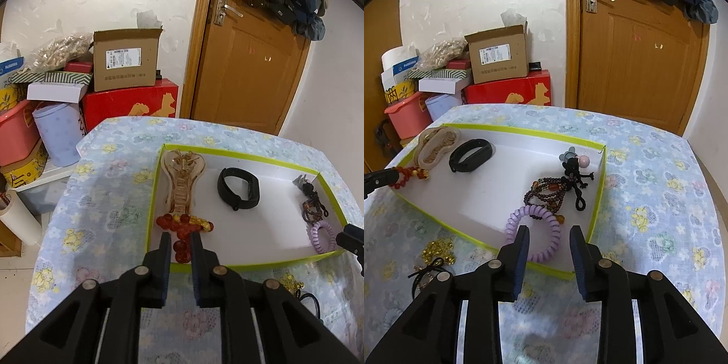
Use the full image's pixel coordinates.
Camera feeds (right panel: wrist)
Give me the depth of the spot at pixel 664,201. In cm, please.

17.4

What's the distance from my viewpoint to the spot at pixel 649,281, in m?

0.059

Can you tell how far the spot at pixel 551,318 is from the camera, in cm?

10.4

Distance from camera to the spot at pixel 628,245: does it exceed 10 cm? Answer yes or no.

yes

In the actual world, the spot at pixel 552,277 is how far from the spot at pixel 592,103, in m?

0.931

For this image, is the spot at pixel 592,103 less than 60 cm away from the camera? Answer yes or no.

no

